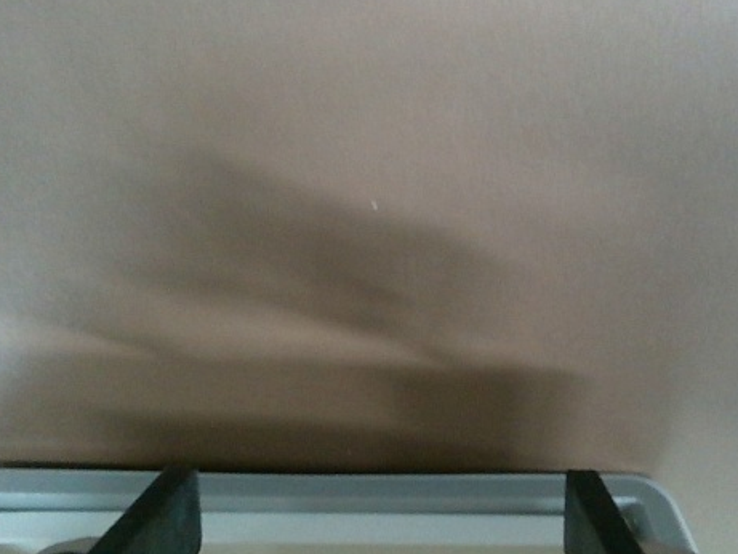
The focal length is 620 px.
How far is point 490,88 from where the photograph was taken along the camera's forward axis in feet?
0.523

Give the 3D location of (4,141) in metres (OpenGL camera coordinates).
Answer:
(-0.101, 0.038, -0.180)

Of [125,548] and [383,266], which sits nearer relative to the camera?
[125,548]

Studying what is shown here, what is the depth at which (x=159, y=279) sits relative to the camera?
0.665 ft

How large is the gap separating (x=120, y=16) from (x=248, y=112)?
0.124 feet

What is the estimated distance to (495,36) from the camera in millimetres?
152

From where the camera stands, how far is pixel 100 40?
16.2cm

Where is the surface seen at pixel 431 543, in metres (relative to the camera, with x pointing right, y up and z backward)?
(0.023, -0.097, -0.225)

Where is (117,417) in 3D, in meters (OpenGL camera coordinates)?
(-0.093, -0.052, -0.240)

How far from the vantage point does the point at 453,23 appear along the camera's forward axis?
0.497 ft

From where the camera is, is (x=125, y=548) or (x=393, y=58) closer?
(x=125, y=548)

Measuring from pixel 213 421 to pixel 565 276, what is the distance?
14.0cm

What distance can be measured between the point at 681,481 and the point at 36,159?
254mm

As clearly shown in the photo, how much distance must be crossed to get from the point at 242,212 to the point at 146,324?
0.057 metres

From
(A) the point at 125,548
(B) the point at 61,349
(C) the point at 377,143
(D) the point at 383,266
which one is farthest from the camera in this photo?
(B) the point at 61,349

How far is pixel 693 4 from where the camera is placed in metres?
0.143

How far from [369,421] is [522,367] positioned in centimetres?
6.1

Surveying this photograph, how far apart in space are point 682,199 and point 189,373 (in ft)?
0.565

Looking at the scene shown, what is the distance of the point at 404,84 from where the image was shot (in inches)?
6.34

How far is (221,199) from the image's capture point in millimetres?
185

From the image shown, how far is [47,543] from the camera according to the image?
23.4cm

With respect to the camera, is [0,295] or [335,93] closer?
[335,93]

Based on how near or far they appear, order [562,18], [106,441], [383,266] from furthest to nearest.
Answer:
[106,441], [383,266], [562,18]
